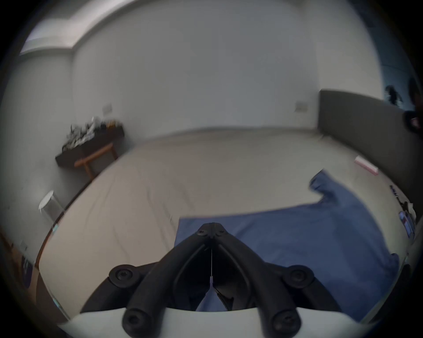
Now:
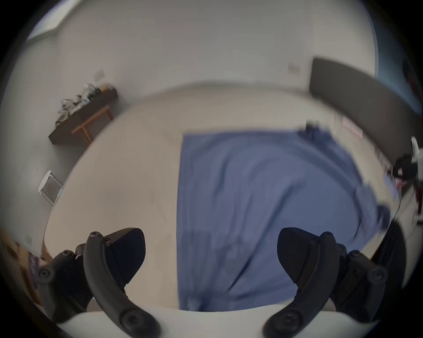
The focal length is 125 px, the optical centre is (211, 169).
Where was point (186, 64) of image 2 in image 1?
[190, 107]
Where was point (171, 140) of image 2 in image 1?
[160, 212]
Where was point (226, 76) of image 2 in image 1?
[232, 120]
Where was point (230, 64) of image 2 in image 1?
[235, 107]
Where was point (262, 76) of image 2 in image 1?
[269, 118]
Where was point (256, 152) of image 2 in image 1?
[258, 243]
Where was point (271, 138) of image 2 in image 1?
[279, 215]
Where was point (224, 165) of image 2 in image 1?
hidden
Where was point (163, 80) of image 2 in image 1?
[168, 123]
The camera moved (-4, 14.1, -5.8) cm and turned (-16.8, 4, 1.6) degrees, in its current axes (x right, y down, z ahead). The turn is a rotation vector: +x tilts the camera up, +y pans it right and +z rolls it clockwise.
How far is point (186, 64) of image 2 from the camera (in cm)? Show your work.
In image 1: (190, 107)
Lens distortion: too large to triangulate
Estimated depth ≈ 91.0 cm
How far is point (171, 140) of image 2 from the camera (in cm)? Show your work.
In image 1: (160, 212)
Lens distortion: too large to triangulate
Estimated depth ≈ 43.4 cm
